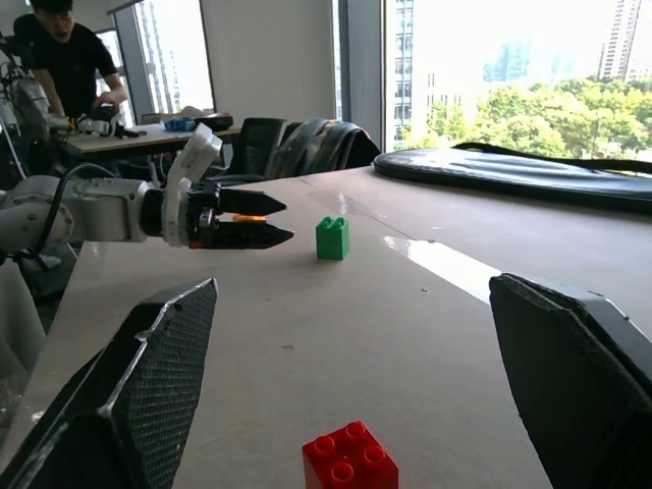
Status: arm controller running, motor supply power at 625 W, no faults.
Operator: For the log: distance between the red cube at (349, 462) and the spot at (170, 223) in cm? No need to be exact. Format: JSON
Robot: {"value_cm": 29}
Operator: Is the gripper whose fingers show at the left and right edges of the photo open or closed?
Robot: It is open.
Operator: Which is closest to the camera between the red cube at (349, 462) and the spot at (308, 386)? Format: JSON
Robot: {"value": "red cube at (349, 462)"}
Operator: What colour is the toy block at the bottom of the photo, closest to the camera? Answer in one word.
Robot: Red
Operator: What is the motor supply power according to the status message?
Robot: It is 625 W.
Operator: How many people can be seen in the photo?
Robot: There is one person in the photo.
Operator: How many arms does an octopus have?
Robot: An octopus has eight arms.
